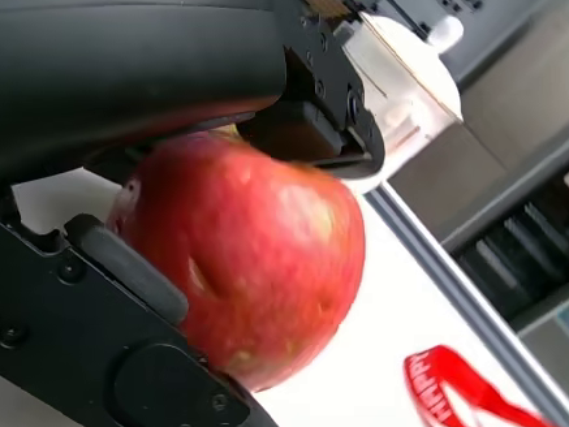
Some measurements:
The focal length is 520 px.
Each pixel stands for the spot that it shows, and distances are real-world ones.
**Please compute the straight-line distance between point column 552, row 276 and point column 556, row 55. A rough figure will do.**
1.4 metres

**Measure how far point column 473, row 245 and point column 555, row 41 are from each other. A rough figure will do.**
1.4 metres

**What's the camera depth reading for point column 129, row 311? A rough figure will do.**
0.1 metres

